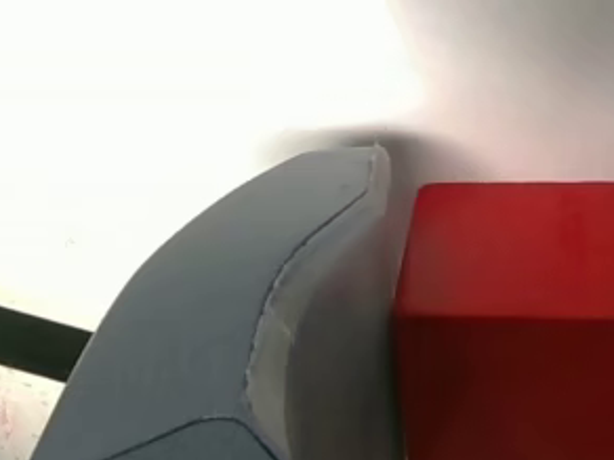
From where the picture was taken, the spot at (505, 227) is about 131 mm away.
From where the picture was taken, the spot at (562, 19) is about 130 mm away.
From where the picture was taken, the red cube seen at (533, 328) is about 113 mm away.
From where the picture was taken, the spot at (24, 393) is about 204 mm away.
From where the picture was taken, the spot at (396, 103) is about 144 mm away.
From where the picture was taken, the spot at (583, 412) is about 116 mm away.
